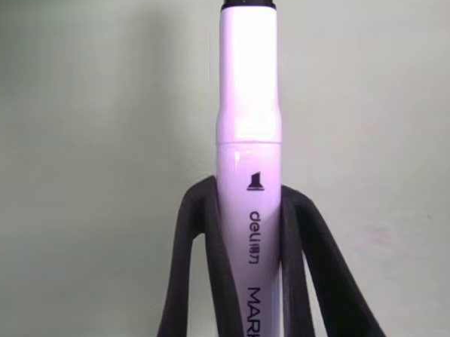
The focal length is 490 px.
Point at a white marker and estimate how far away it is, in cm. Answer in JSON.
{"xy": [249, 117], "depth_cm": 12.6}
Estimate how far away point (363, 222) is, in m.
0.185
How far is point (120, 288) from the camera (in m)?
0.187
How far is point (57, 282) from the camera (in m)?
0.187
